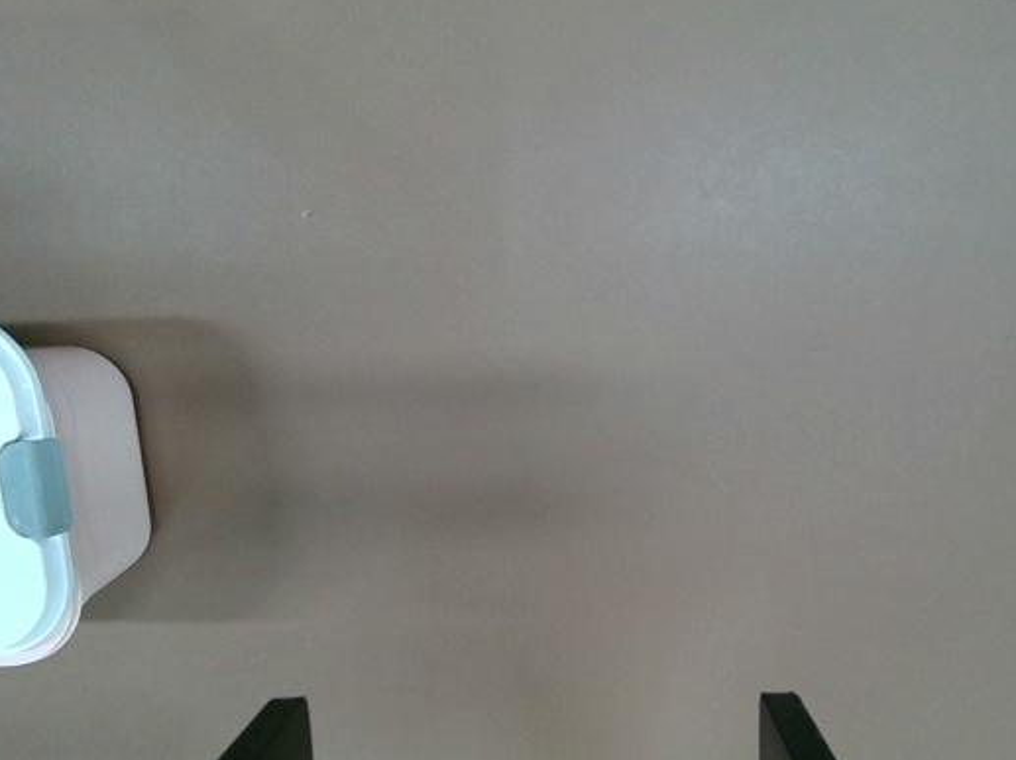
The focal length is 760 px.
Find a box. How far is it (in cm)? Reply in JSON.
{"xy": [34, 488], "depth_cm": 49.5}
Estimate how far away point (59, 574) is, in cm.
51.7
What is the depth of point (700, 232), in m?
0.59
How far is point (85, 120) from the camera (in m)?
0.59
